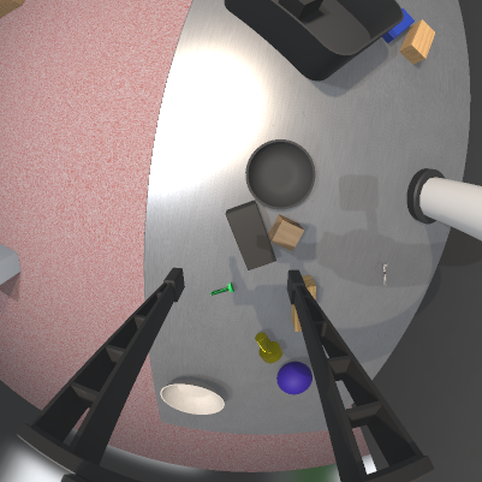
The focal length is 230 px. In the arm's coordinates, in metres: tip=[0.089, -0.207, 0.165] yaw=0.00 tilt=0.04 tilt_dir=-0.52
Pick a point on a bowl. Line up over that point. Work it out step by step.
Bowl: pixel (280, 174)
Spot straight below the gripper: (238, 223)
Offset right in the picture: about 0.053 m
Offset up in the picture: about 0.057 m
Picture right, in the arm's axes = (cos(yaw), sin(yaw)) = (cos(0.00), sin(0.00)) = (1.000, 0.000)
Picture up, in the arm's axes = (-sin(yaw), cos(yaw)) = (0.000, 1.000)
Move = offset right * picture right + offset up * picture up = 0.053 * (1.000, 0.000) + 0.057 * (0.000, 1.000) = (0.053, 0.057) m
New position = tip + move = (0.089, -0.207) + (0.053, 0.057) = (0.142, -0.150) m
Distance to move = sqrt(0.053^2 + 0.057^2) = 0.078 m
Lined up before the move (within 0.02 m)? 0.078 >= 0.02, so no
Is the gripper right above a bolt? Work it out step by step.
Bolt: pixel (224, 290)
Spot straight below the gripper: (238, 223)
Offset right in the picture: about -0.023 m
Offset up in the picture: about -0.105 m
Picture right, in the arm's axes = (cos(yaw), sin(yaw)) = (cos(0.00), sin(0.00)) = (1.000, 0.000)
Picture up, in the arm's axes = (-sin(yaw), cos(yaw)) = (0.000, 1.000)
Move = offset right * picture right + offset up * picture up = -0.023 * (1.000, 0.000) + (-0.105) * (0.000, 1.000) = (-0.023, -0.105) m
New position = tip + move = (0.089, -0.207) + (-0.023, -0.105) = (0.066, -0.312) m
Distance to move = sqrt((-0.023)^2 + (-0.105)^2) = 0.107 m
Lined up (within 0.02 m)? 0.107 >= 0.02, so no
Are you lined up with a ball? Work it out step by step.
Ball: pixel (295, 378)
Spot straight below the gripper: (238, 223)
Offset right in the picture: about 0.091 m
Offset up in the picture: about -0.270 m
Picture right, in the arm's axes = (cos(yaw), sin(yaw)) = (cos(0.00), sin(0.00)) = (1.000, 0.000)
Picture up, in the arm's axes = (-sin(yaw), cos(yaw)) = (0.000, 1.000)
Move = offset right * picture right + offset up * picture up = 0.091 * (1.000, 0.000) + (-0.270) * (0.000, 1.000) = (0.091, -0.270) m
New position = tip + move = (0.089, -0.207) + (0.091, -0.270) = (0.180, -0.477) m
Distance to move = sqrt(0.091^2 + (-0.270)^2) = 0.285 m
Lined up (within 0.02 m)? 0.285 >= 0.02, so no
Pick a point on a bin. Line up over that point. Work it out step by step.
Bin: pixel (332, 22)
Spot straight below the gripper: (238, 223)
Offset right in the picture: about 0.130 m
Offset up in the picture: about 0.292 m
Picture right, in the arm's axes = (cos(yaw), sin(yaw)) = (cos(0.00), sin(0.00)) = (1.000, 0.000)
Picture up, in the arm's axes = (-sin(yaw), cos(yaw)) = (0.000, 1.000)
Move = offset right * picture right + offset up * picture up = 0.130 * (1.000, 0.000) + 0.292 * (0.000, 1.000) = (0.130, 0.292) m
New position = tip + move = (0.089, -0.207) + (0.130, 0.292) = (0.219, 0.085) m
Distance to move = sqrt(0.130^2 + 0.292^2) = 0.320 m
Lined up before the move (within 0.02 m)? 0.320 >= 0.02, so no
